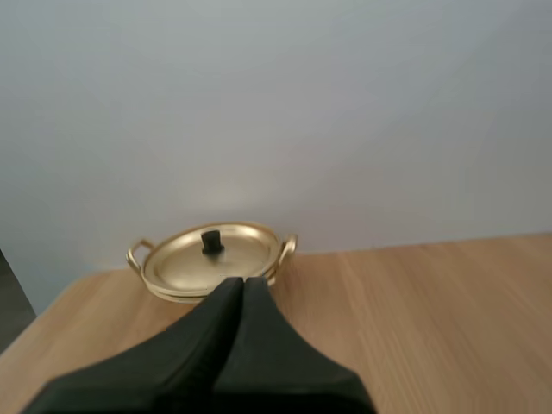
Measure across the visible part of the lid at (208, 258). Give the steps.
True size ≈ 17.2 cm
Endpoints: (143, 278), (278, 238)
Size in the image = sqrt((278 - 143)^2 + (278 - 238)^2) = 141 px
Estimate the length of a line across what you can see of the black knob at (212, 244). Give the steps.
True size ≈ 3.1 cm
Endpoints: (211, 230), (213, 254)
Size in the image = sqrt((213 - 211)^2 + (254 - 230)^2) = 24 px
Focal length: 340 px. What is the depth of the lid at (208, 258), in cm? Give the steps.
Distance = focal length * true size / size in the image = 340 * 17.2 / 141 = 41.5 cm
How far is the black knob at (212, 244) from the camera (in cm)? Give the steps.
Distance = focal length * true size / size in the image = 340 * 3.1 / 24 = 43.9 cm
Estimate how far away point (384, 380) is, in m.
0.324
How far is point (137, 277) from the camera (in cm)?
55.0
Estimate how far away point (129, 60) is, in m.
0.419
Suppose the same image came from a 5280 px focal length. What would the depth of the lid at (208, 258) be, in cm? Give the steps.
Distance = focal length * true size / size in the image = 5280 * 17.2 / 141 = 644.1 cm
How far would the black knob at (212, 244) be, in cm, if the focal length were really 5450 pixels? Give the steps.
Distance = focal length * true size / size in the image = 5450 * 3.1 / 24 = 704.0 cm
